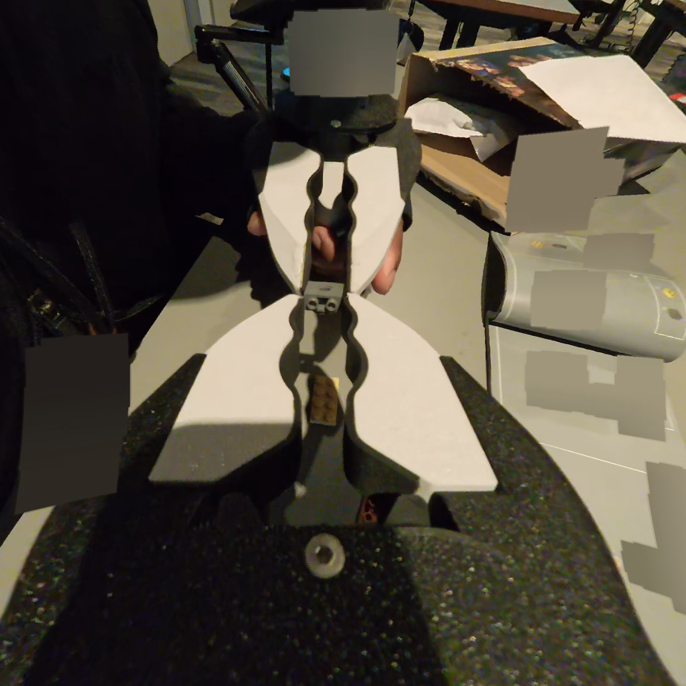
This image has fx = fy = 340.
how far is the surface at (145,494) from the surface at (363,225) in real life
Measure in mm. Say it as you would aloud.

One hundred twenty-eight millimetres

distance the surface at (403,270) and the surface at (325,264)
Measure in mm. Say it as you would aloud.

Ninety-six millimetres

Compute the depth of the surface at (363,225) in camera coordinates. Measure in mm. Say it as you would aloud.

One hundred fifty millimetres

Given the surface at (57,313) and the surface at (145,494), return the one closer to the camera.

The surface at (145,494)

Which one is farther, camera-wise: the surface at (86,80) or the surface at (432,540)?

The surface at (86,80)

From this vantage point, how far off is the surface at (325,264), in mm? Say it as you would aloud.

Two hundred thirty millimetres

